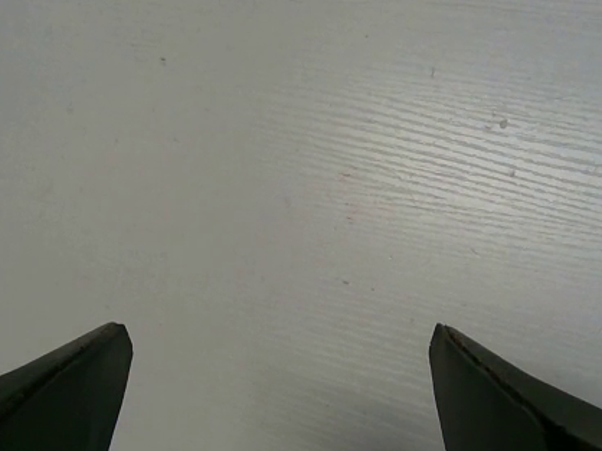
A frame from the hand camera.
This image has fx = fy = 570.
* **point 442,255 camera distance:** 0.258 m
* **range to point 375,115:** 0.276 m
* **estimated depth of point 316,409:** 0.273 m
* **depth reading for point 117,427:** 0.315 m
